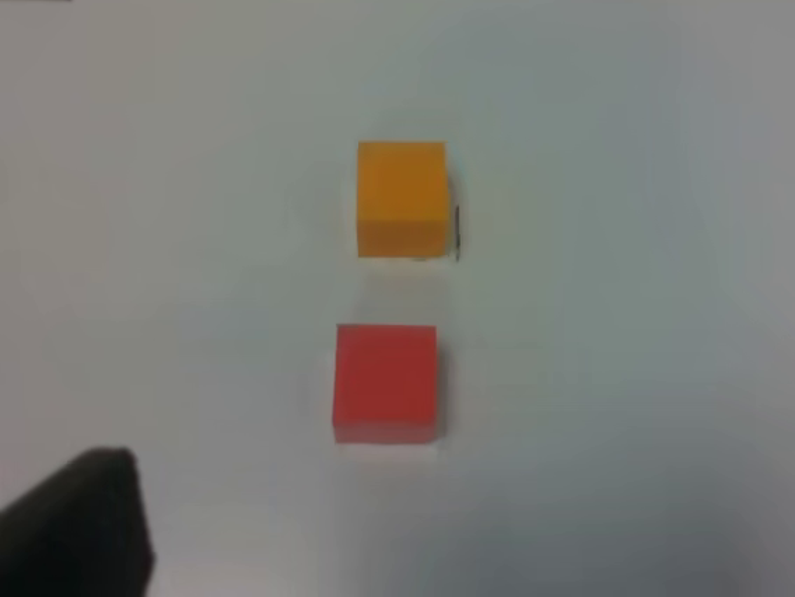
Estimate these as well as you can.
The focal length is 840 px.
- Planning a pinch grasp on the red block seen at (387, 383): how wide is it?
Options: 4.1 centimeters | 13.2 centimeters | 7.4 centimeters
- 4.1 centimeters
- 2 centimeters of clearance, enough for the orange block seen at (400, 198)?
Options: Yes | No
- No
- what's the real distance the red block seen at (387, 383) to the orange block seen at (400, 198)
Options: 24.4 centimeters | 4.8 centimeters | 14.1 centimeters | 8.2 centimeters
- 8.2 centimeters
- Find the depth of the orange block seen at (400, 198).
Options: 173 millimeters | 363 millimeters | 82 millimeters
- 363 millimeters
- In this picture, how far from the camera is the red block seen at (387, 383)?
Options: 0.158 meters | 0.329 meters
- 0.329 meters
